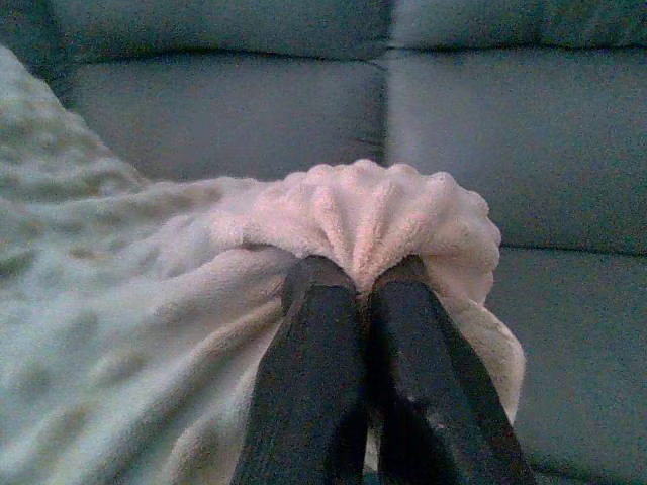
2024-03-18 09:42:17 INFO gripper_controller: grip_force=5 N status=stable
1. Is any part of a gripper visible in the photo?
Yes, two dark gripper fingers are visible.
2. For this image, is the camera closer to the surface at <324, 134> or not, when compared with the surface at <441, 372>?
nope
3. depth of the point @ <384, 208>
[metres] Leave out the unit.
0.098
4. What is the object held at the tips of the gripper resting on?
It is resting on a grey cushioned surface that resembles a sofa.
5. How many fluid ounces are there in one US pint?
There are 16 US fluid ounces in one US pint.
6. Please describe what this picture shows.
The picture shows two dark gripper fingers pinching a soft, pale, textured blanket into folds above a grey, padded surface with seams that resembles a sofa.
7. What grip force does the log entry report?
The log entry reports a grip force of 5 N.
